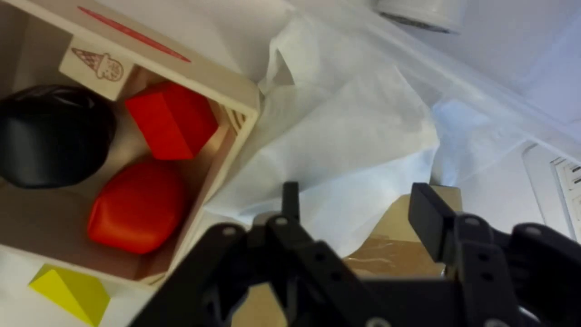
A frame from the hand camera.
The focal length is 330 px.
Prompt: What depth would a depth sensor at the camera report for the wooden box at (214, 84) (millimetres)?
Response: 165

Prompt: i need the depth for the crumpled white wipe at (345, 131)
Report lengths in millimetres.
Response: 170

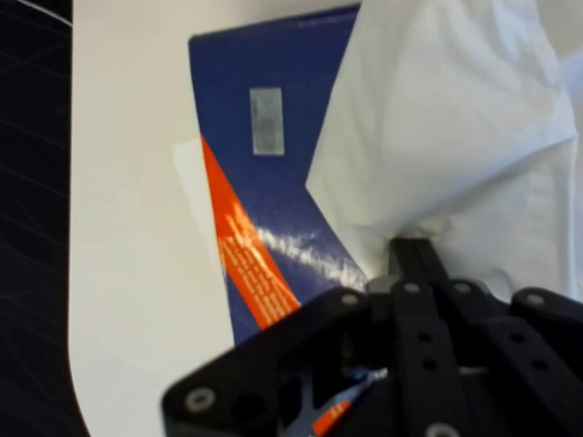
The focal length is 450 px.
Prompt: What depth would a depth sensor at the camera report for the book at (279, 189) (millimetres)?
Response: 184

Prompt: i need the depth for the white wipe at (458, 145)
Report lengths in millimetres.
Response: 141

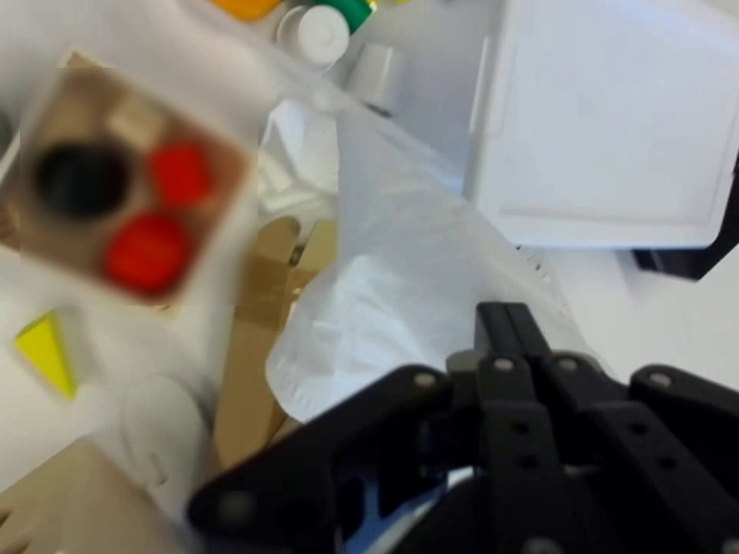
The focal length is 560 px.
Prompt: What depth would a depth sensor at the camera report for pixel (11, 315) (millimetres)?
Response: 416

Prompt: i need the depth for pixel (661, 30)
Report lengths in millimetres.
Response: 444

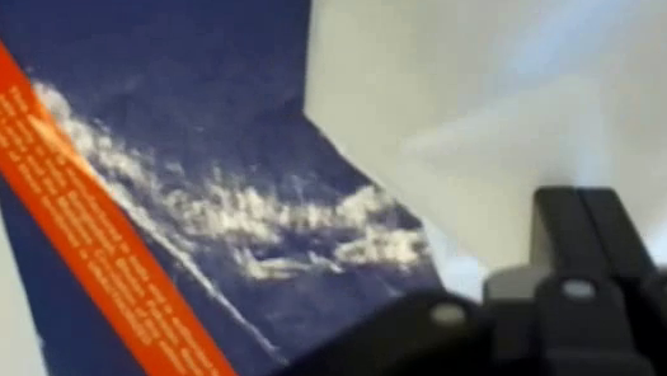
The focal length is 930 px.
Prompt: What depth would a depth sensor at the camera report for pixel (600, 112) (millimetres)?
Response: 160

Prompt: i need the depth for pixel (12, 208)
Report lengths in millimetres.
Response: 259

